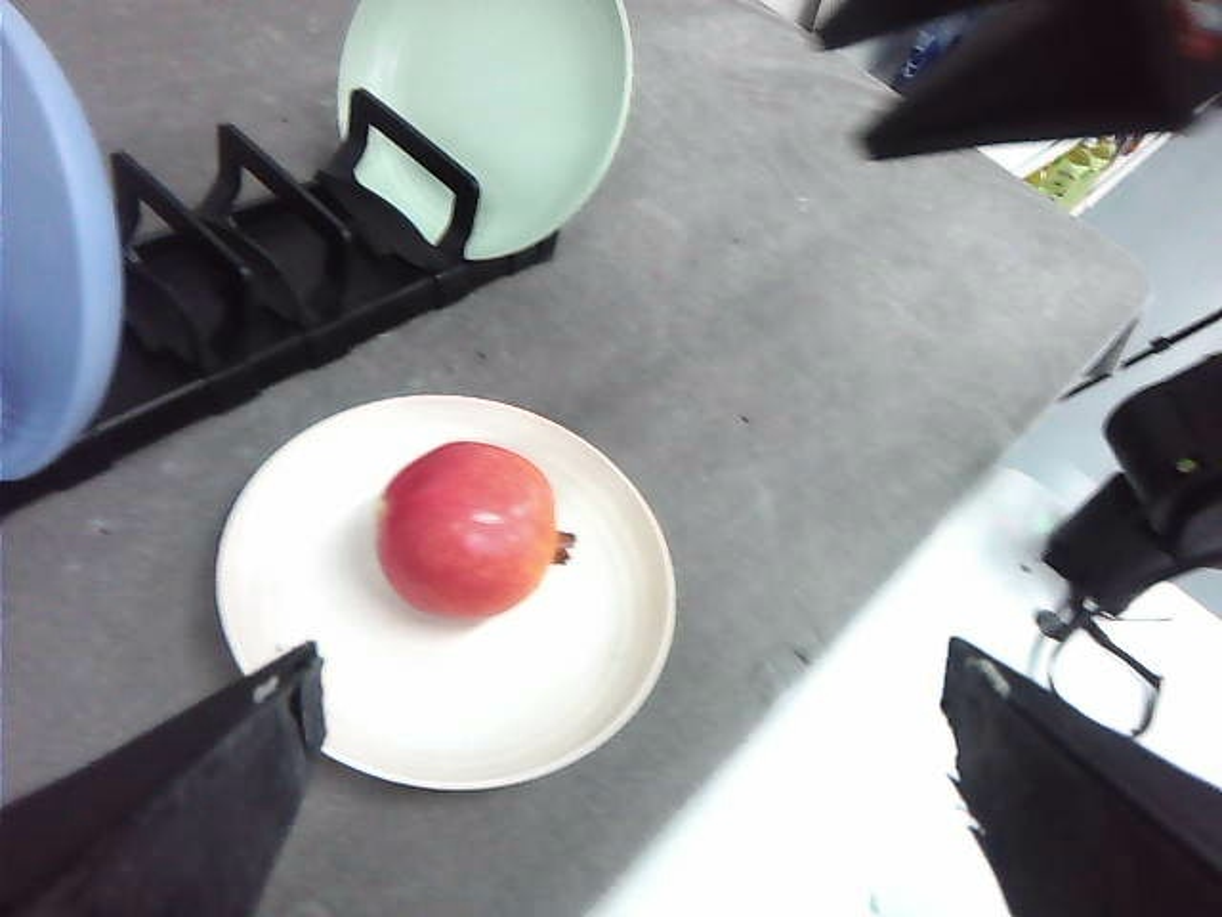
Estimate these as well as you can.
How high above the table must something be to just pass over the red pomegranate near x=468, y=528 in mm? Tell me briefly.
It reaches 71 mm.
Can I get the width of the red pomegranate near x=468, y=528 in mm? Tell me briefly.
Somewhere near 80 mm.
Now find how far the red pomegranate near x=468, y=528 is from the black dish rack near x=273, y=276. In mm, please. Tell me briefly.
Roughly 215 mm in a straight line.
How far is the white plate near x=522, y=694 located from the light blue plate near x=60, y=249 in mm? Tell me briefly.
It comes to 250 mm.
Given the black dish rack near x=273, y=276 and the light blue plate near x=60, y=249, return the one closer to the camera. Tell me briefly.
The light blue plate is closest.
